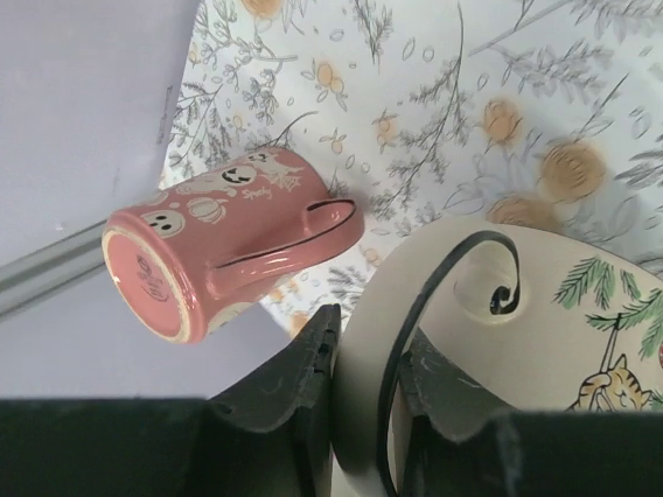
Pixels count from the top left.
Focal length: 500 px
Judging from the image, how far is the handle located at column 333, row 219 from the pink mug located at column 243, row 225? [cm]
~5.3 cm
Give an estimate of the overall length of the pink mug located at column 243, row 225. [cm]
13.7 cm end to end.
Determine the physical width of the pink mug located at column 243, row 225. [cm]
Around 7.8 cm across.
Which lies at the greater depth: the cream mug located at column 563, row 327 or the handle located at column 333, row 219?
It's the handle.
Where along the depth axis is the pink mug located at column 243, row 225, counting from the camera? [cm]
Somewhere near 28.0 cm.
